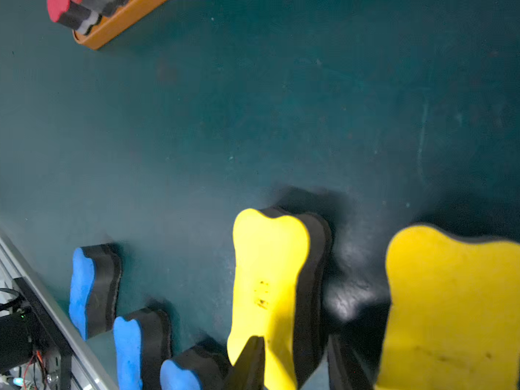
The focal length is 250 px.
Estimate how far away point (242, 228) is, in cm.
10.1
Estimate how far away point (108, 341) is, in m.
0.224
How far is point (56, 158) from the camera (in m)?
0.269
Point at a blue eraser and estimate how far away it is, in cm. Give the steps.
Pixel: (95, 260)
Edge pixels: (91, 336), (98, 245)
Apparent span = √((98 − 91)² + (336 − 245)²) = 91 px
Real span ≈ 7.0 cm
Depth = focal length × real span / apparent span = 250 × 7.0 / 91 = 19.2 cm
